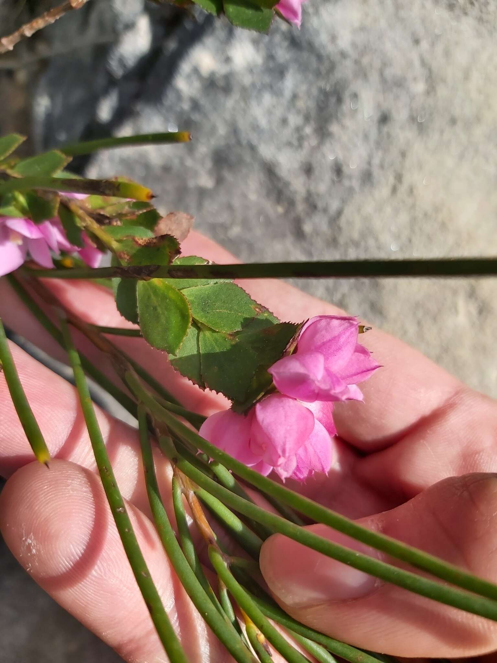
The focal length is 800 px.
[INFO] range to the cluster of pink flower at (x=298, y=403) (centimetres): 11.7
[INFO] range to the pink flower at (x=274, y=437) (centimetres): 11.5
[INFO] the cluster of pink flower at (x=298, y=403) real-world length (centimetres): 2.6
